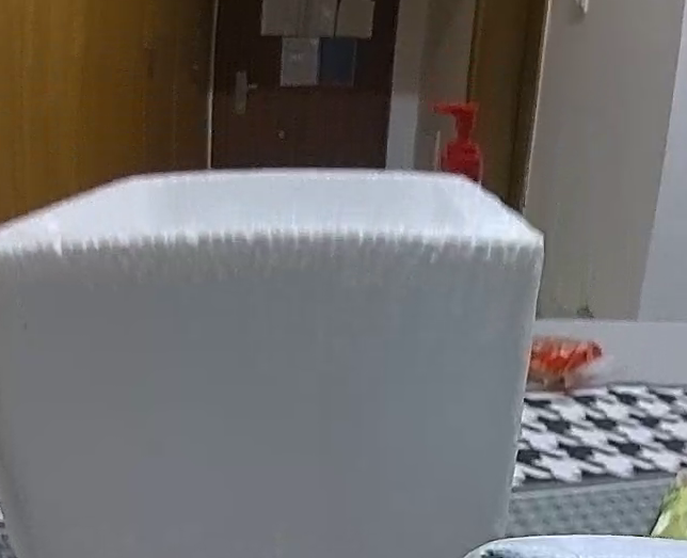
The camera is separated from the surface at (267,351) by 0.17 m.
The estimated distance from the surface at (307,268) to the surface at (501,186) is 2.78 m.
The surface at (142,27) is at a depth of 1.83 m.
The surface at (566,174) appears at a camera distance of 1.87 m.
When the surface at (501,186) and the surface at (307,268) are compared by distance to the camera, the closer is the surface at (307,268).
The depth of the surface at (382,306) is 0.17 m.
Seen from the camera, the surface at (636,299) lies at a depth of 1.46 m.
